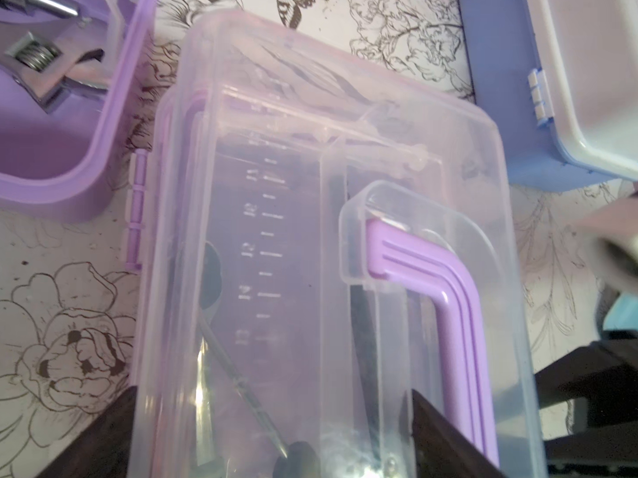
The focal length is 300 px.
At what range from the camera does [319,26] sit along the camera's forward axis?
0.29 m

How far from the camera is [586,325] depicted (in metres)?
0.40

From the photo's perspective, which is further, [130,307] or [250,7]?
[250,7]

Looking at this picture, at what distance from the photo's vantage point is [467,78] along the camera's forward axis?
15.23 inches

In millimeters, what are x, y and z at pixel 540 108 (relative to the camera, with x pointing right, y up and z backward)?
(208, 117, -320)

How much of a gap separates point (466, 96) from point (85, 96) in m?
0.39

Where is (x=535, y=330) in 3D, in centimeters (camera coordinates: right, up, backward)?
(22.2, -9.0, -35.0)

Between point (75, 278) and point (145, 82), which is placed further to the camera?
point (145, 82)

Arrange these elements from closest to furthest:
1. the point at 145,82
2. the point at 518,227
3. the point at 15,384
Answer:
1. the point at 15,384
2. the point at 145,82
3. the point at 518,227

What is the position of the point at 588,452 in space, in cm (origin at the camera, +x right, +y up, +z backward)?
(10.7, -8.1, -13.8)

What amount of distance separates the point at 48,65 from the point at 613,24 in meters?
0.44

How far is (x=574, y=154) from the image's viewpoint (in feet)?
1.00

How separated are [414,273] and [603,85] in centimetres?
30.6

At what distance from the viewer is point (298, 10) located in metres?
0.28

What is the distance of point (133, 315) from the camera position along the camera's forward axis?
0.540ft

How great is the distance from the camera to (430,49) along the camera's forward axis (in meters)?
0.36

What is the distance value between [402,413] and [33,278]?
0.19 meters

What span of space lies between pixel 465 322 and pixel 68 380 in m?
0.20

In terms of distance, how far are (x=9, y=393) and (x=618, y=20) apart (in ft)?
1.64

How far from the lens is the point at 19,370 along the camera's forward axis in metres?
0.13

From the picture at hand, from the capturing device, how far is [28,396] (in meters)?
0.13

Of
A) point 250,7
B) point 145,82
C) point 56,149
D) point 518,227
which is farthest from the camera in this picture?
point 518,227
